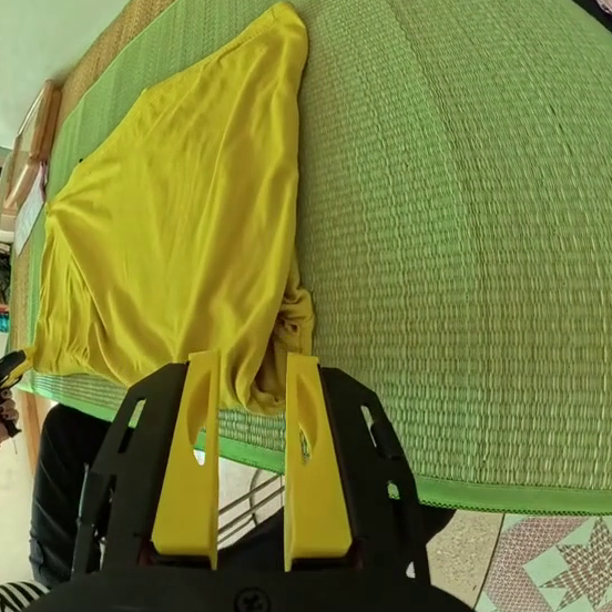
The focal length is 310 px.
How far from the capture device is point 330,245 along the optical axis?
0.27 metres

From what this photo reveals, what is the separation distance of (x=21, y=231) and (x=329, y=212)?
133.9 cm

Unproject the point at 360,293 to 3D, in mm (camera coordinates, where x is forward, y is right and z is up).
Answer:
(251, 44, 11)

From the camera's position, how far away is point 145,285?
1.296ft

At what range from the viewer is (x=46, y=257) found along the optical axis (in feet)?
2.13

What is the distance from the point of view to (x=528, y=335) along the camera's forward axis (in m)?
0.18

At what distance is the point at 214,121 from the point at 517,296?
378 millimetres

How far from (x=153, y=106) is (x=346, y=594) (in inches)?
24.90

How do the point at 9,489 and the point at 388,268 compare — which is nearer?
the point at 388,268

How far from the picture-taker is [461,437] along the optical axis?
194mm

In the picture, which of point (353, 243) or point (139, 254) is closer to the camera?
point (353, 243)

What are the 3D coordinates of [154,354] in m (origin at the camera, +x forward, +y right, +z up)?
(0.362, -0.193, -0.057)

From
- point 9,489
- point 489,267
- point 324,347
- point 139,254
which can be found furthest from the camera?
point 9,489

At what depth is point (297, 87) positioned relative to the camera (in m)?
0.30

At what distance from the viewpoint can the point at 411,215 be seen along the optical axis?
0.24 meters

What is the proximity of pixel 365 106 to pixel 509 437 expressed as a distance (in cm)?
29.7

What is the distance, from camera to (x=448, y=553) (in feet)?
2.25

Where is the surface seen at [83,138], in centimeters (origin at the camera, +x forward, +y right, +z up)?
(65.0, -56.9, 48.9)

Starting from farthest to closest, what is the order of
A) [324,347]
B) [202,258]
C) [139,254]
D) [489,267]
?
[139,254], [202,258], [324,347], [489,267]

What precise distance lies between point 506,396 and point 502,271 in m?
0.09

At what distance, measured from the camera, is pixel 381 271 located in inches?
9.64

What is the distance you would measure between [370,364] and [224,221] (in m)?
0.20

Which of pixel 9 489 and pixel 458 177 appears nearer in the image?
pixel 458 177
